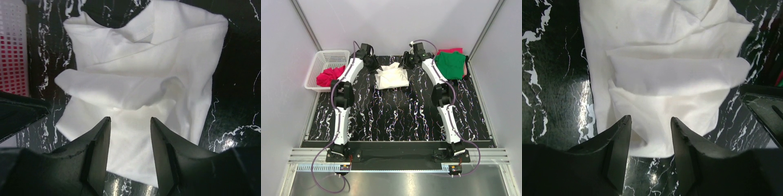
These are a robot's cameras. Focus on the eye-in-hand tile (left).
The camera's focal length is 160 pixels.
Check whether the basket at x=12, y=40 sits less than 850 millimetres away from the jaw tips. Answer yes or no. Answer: yes
